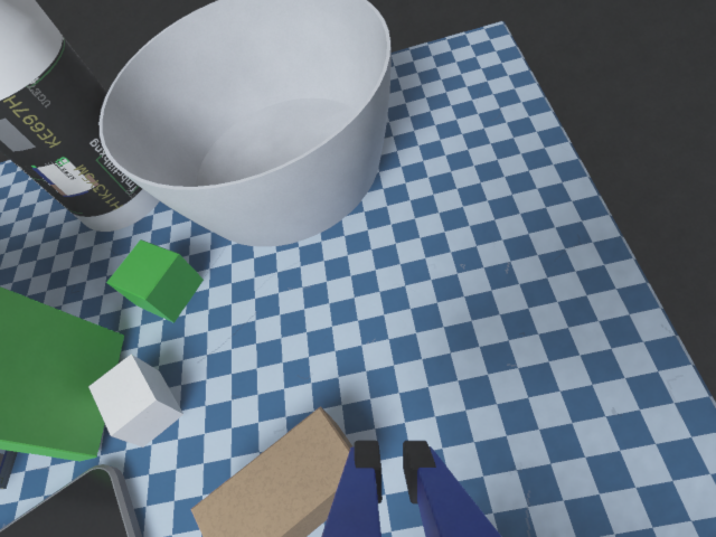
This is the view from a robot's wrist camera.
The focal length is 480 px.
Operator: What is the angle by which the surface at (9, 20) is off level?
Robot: 61°.
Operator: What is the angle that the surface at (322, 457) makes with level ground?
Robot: 0°.
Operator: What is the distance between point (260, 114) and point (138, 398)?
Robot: 19.4 centimeters.
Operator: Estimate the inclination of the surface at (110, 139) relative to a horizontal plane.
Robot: 83°.
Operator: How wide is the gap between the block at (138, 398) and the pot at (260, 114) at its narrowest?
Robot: 6.8 centimeters.
